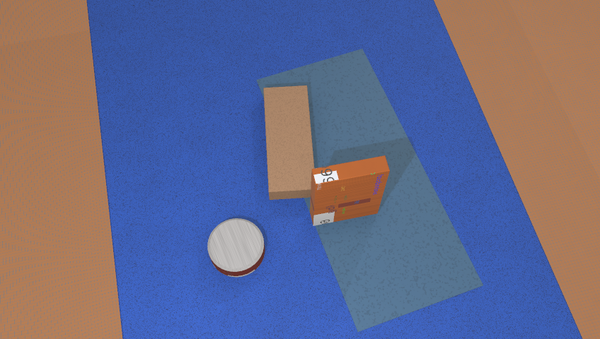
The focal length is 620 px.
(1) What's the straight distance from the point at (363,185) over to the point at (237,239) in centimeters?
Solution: 20.8 centimetres
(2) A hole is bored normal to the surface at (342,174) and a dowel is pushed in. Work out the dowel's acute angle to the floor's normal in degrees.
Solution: 1 deg
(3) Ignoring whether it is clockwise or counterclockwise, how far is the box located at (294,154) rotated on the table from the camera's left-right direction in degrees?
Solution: 86 deg
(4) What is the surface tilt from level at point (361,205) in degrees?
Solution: 90 deg
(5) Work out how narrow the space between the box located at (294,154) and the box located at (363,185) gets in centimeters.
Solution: 2.4 centimetres
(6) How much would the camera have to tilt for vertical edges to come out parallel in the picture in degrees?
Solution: 63 deg
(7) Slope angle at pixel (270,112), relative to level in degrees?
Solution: 0 deg
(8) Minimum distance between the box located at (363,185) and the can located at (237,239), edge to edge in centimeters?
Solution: 8.2 centimetres
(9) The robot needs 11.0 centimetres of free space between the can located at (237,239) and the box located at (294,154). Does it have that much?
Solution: nope
